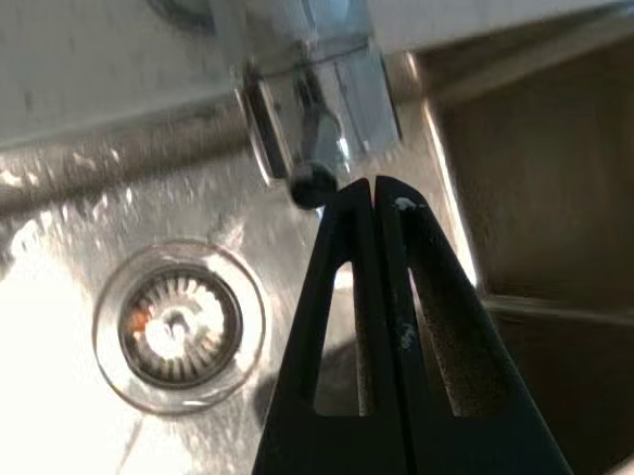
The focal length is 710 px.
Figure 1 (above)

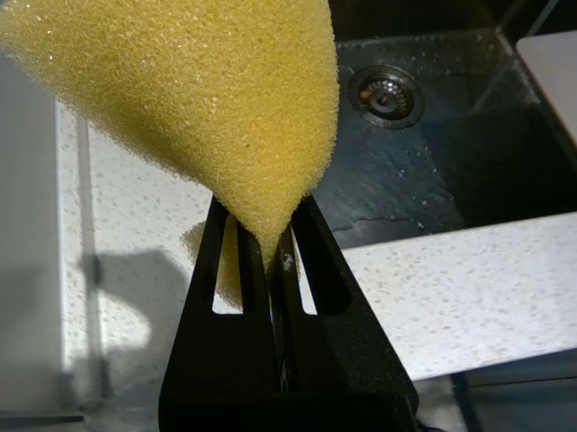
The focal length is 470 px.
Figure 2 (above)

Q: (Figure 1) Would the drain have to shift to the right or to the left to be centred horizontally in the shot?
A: right
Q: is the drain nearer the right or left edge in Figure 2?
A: right
